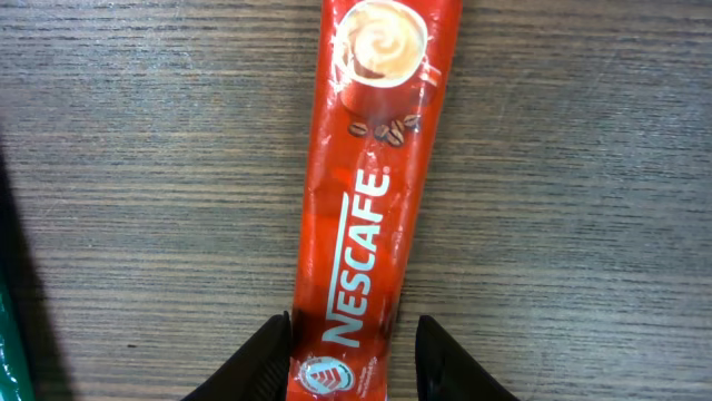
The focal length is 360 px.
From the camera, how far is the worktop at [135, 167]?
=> approx. 93 mm
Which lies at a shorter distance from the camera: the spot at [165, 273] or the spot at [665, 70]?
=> the spot at [665, 70]
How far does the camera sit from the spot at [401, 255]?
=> approx. 83 mm
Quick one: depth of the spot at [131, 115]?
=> approx. 89 mm
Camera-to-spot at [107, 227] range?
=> approx. 98 mm
